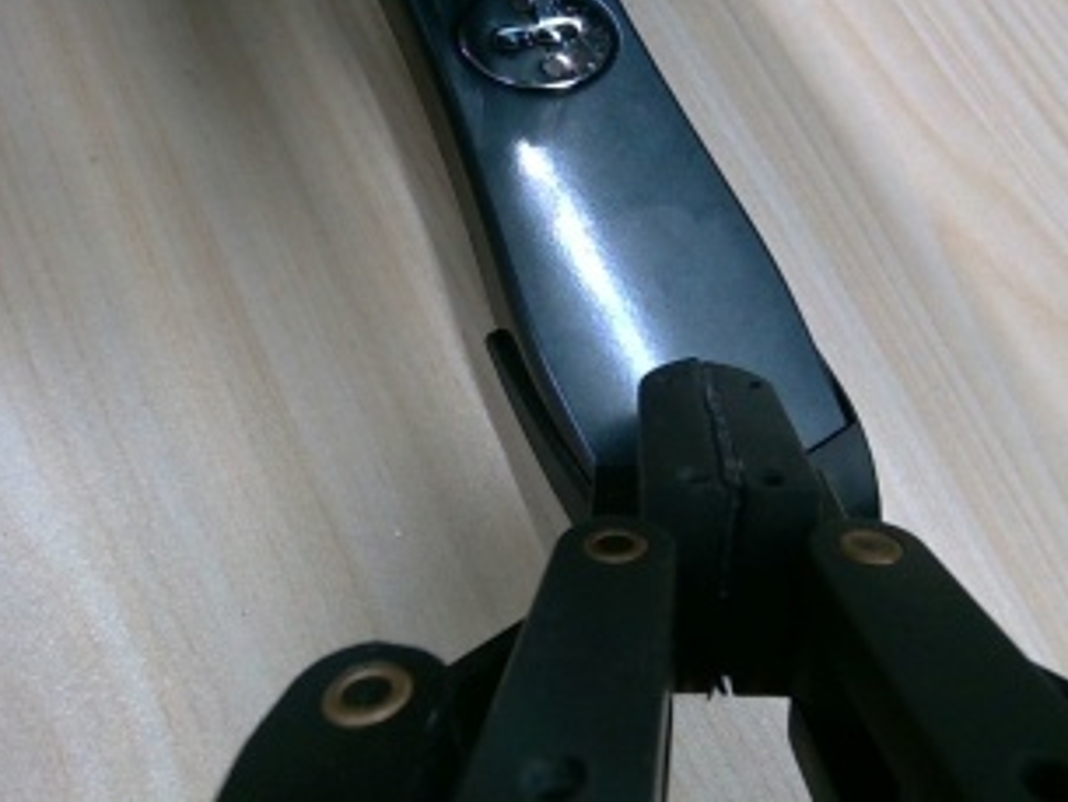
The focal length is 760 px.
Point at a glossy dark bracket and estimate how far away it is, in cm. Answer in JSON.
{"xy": [625, 264], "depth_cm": 12.2}
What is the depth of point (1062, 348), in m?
0.163
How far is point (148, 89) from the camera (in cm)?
12.5
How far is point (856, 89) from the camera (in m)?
0.171
